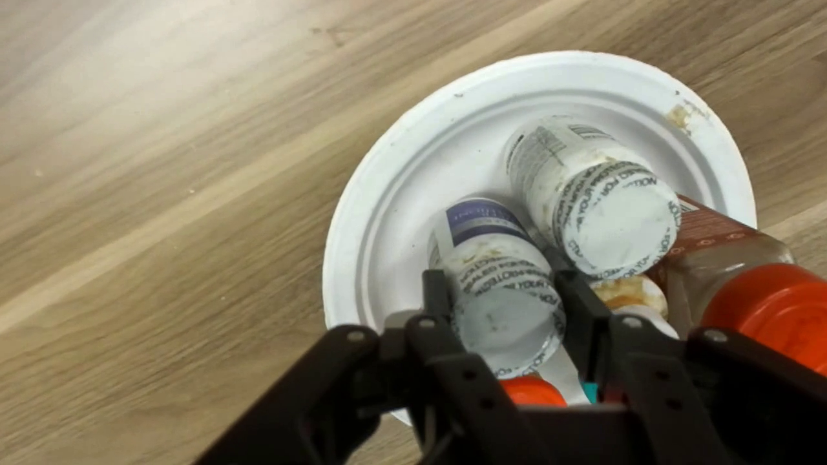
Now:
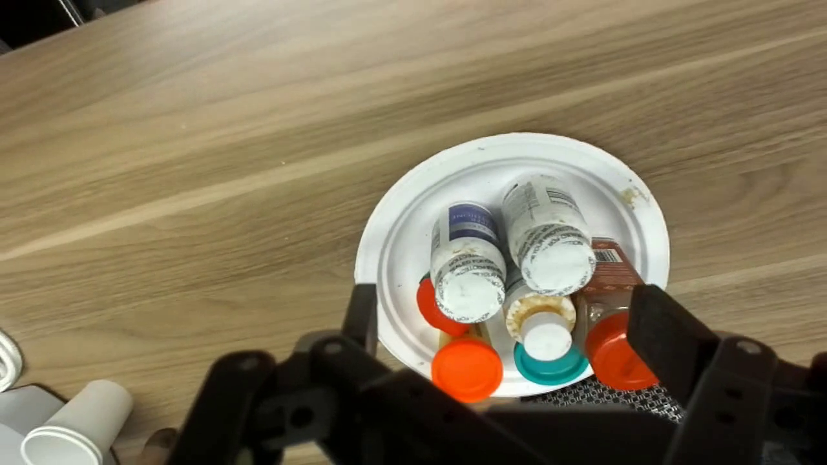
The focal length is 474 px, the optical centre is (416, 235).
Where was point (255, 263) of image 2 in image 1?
[190, 344]
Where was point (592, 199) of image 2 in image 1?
[629, 136]
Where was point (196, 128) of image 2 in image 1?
[58, 170]
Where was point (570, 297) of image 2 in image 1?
[648, 275]
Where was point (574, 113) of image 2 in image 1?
[573, 24]
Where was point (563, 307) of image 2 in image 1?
[647, 294]
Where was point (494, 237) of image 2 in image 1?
[510, 215]
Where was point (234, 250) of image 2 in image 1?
[157, 333]
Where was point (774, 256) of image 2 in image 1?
out of view
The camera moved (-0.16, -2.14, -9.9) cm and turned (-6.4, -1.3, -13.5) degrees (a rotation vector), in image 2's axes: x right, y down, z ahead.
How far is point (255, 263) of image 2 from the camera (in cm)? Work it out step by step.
In image 1: (190, 344)
Lens distortion: small
Corrected for the turn = (190, 344) rotated by (6.4, 1.3, 13.5) degrees = (193, 236)
Shift in x = 193 - 255 = -62 px
Pixels from centre = 193 - 416 = -223 px
Depth = (focal length · move right - pixels from centre · move ahead) / shift = (474 · (-0.16) - (-223) · (-9.9)) / (-62) = (-75.84 - 2207.7) / (-62) = -2283.54 / (-62) = 36.8 cm
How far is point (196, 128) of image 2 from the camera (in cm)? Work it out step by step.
In image 1: (58, 170)
Lens distortion: small
Corrected for the turn = (58, 170) rotated by (6.4, 1.3, 13.5) degrees = (95, 34)
Shift in x = 95 - 196 = -101 px
Pixels from centre = 95 - 416 = -321 px
Depth = (focal length · move right - pixels from centre · move ahead) / shift = (474 · (-0.16) - (-321) · (-9.9)) / (-101) = (-75.84 - 3177.9) / (-101) = -3253.74 / (-101) = 32.2 cm
